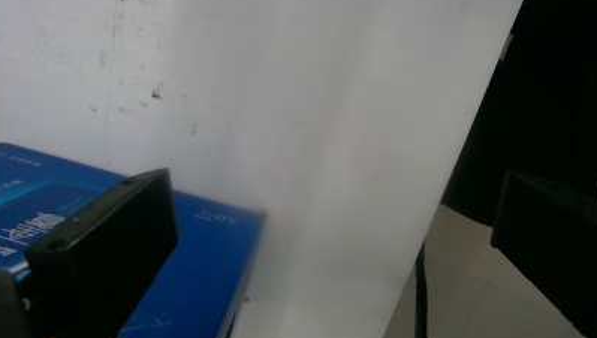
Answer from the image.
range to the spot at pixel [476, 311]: 41 in
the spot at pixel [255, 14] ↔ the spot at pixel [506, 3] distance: 7 in
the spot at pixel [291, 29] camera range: 10 in
